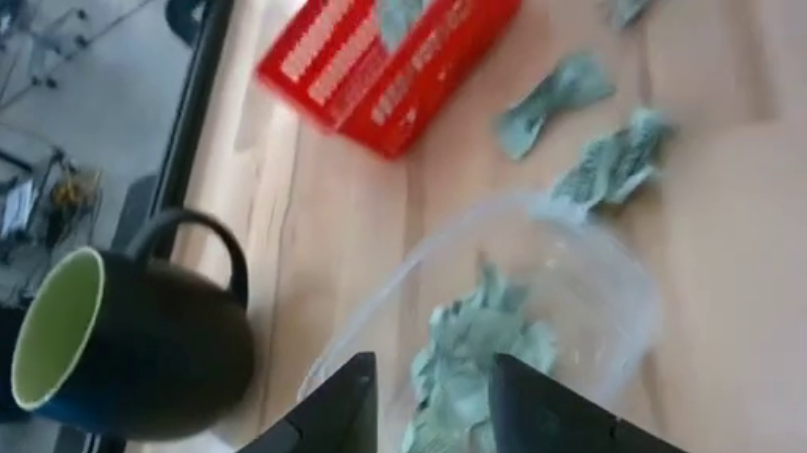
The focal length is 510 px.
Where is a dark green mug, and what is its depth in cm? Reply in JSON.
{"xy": [135, 359], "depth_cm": 24.5}
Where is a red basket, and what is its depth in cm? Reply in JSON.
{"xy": [372, 93], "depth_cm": 26.2}
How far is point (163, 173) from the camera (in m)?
0.436
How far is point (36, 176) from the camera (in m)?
2.810
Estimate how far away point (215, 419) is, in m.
0.293
